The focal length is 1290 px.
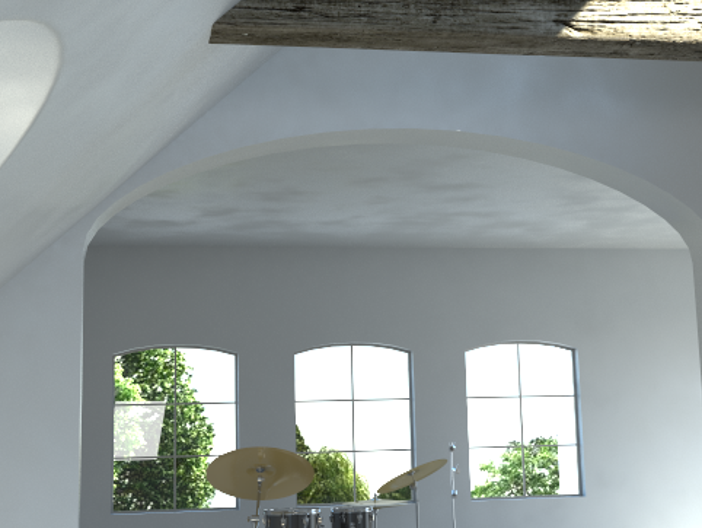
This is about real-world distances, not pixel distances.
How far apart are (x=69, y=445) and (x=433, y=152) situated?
3021mm

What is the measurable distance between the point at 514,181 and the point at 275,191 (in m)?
1.48

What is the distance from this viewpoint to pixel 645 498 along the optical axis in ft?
34.4

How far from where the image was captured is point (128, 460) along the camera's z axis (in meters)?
9.93

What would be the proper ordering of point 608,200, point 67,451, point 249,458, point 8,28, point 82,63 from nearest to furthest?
point 8,28
point 82,63
point 67,451
point 249,458
point 608,200

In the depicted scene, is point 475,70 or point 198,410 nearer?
point 475,70

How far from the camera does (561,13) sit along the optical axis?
3984 millimetres

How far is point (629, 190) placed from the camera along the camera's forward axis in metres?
5.50

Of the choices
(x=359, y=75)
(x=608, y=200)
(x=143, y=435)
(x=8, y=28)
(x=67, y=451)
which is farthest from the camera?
(x=143, y=435)

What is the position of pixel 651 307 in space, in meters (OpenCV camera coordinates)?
(2.51, 0.36, 10.74)

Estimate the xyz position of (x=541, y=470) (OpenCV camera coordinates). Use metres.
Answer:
(1.54, 1.66, 10.49)

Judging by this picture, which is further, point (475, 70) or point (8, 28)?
point (475, 70)

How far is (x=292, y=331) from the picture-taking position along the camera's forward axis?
10.2 meters

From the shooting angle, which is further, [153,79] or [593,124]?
[593,124]

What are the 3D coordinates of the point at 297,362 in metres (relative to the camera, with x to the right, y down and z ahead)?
(-0.42, 0.77, 10.26)

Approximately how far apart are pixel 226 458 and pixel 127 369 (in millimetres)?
2826

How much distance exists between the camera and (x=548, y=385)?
34.8 ft

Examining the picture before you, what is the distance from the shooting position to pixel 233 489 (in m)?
7.68

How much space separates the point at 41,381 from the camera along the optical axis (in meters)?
4.78

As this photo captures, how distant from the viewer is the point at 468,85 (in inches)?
206

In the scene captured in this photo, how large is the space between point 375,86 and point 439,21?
127 centimetres

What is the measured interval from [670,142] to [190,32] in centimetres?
248

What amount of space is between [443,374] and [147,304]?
239 cm
